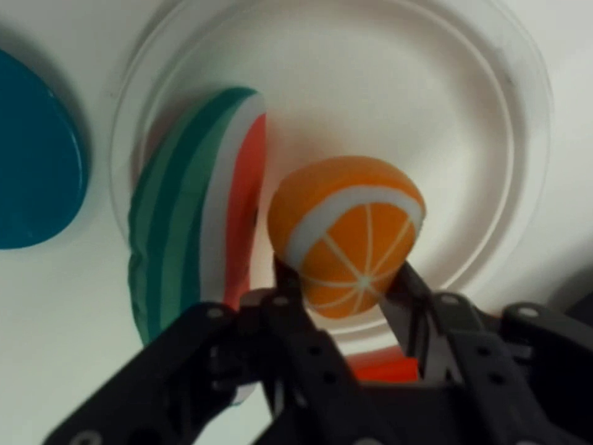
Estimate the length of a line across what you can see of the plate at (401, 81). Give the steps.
Physical size ~ 17.6 cm
Edges: (122, 84), (547, 160)
Apparent size = sqrt((547 - 122)**2 + (160 - 84)**2) = 432 px
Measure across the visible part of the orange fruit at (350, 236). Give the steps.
Physical size ~ 4.8 cm
Edges: (275, 192), (401, 266)
Apparent size = sqrt((401 - 275)**2 + (266 - 192)**2) = 146 px
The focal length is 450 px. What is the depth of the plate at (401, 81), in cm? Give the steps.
Depth = focal length * physical size / apparent size = 450 * 17.6 / 432 = 18.3 cm
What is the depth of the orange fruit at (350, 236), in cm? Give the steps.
Depth = focal length * physical size / apparent size = 450 * 4.8 / 146 = 14.8 cm
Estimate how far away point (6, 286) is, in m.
0.243
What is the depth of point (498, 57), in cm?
16.9
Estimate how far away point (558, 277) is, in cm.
22.2
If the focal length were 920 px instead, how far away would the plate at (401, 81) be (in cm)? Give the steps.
Depth = focal length * physical size / apparent size = 920 * 17.6 / 432 = 37.5 cm
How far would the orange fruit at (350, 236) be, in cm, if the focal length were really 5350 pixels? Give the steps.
Depth = focal length * physical size / apparent size = 5350 * 4.8 / 146 = 175.9 cm
